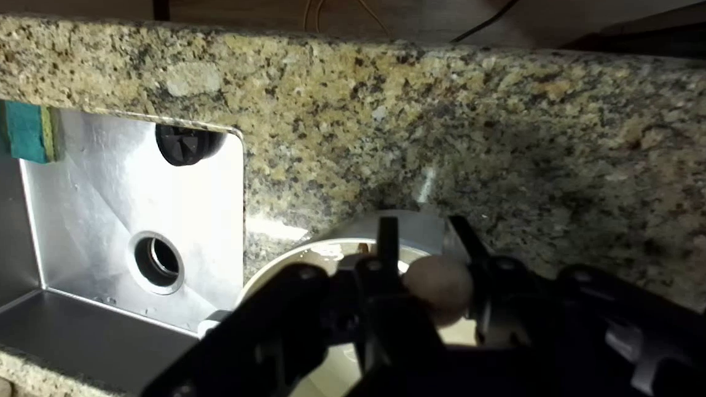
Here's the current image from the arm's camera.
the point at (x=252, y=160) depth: 16.7 in.
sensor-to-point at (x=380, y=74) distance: 14.3 in.
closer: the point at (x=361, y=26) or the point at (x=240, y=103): The point at (x=240, y=103).
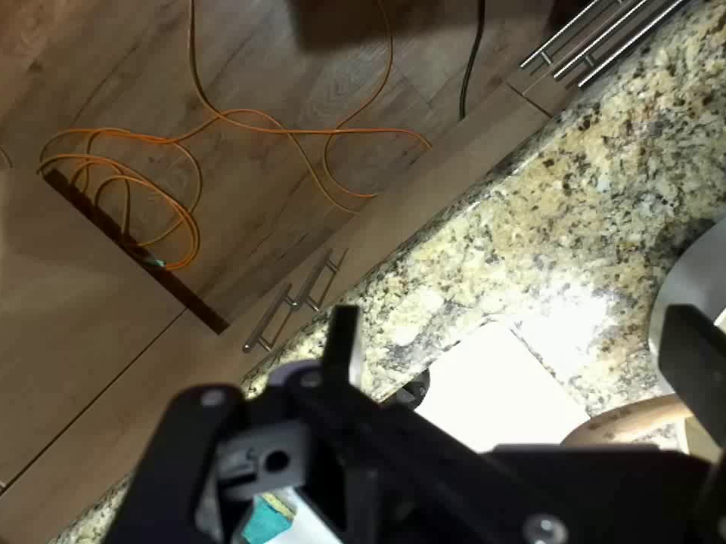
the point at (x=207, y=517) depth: 3.3 in.
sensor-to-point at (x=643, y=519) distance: 3.1 in.
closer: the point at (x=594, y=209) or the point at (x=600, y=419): The point at (x=600, y=419).
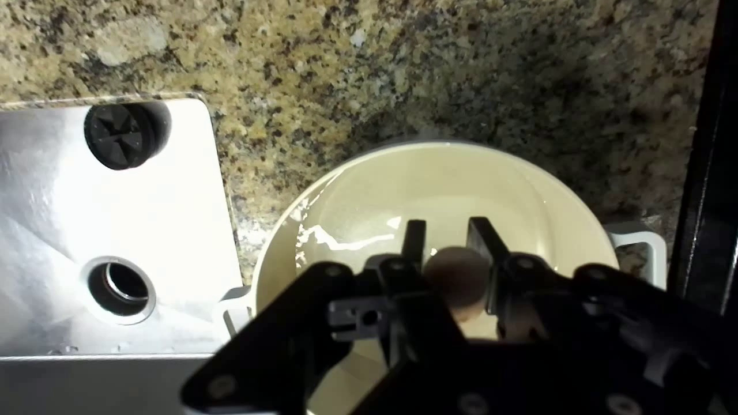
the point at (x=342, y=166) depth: 9.8 in.
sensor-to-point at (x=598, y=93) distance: 13.0 in.
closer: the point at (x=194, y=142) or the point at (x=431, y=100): The point at (x=431, y=100).
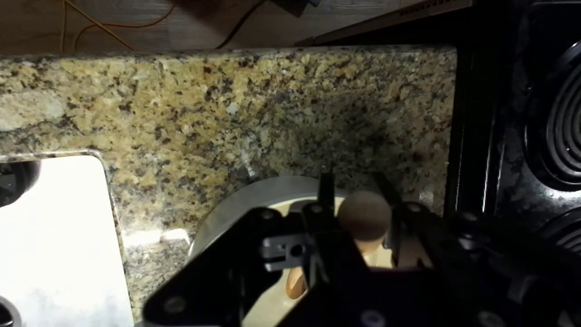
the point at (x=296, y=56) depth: 13.5 in.
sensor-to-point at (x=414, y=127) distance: 15.6 in.
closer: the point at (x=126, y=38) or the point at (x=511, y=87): The point at (x=511, y=87).
